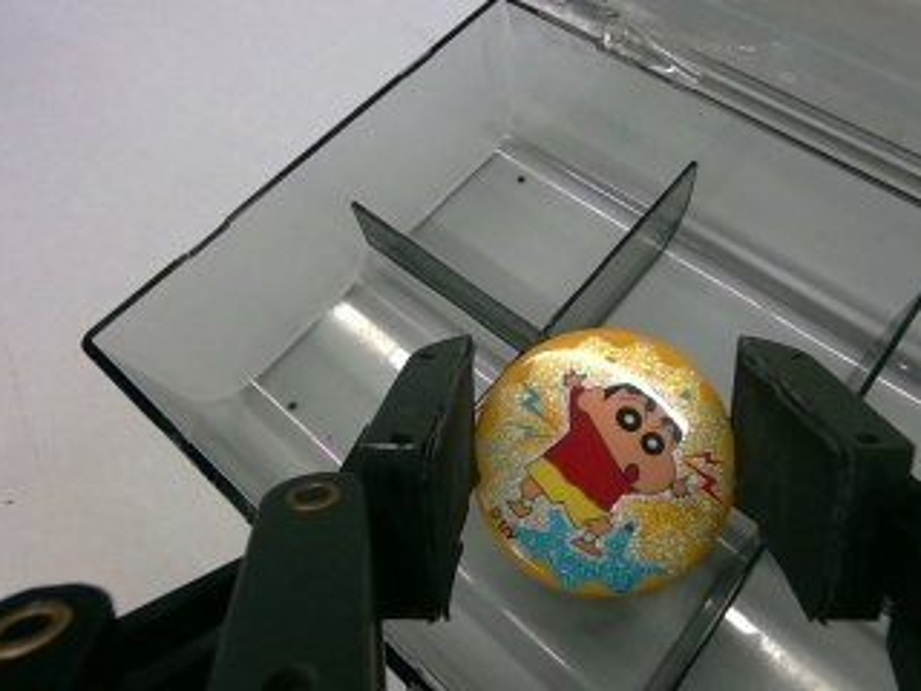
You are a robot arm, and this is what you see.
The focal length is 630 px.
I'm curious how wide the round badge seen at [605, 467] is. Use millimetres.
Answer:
36 mm
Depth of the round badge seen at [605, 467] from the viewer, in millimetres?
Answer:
The depth is 85 mm.
